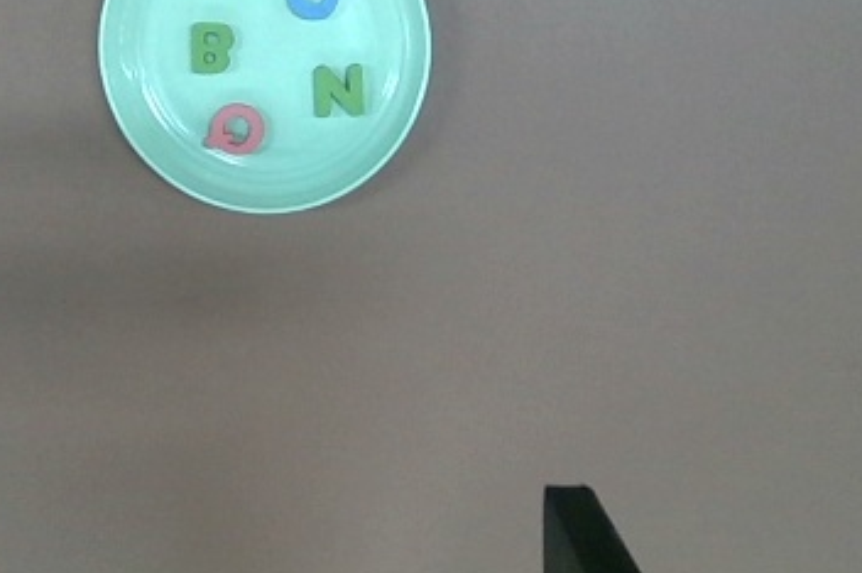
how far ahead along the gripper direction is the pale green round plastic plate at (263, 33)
Depth-wise, along the approach, the pale green round plastic plate at (263, 33) lies in front of the fingers by 43.5 centimeters.
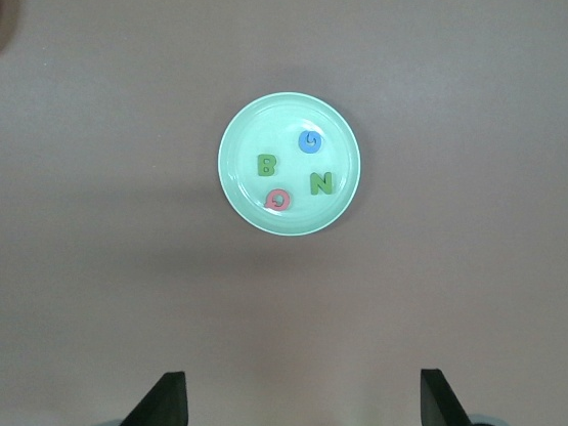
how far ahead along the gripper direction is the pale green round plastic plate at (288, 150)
Depth-wise, along the approach, the pale green round plastic plate at (288, 150) lies in front of the fingers by 42.3 centimeters.
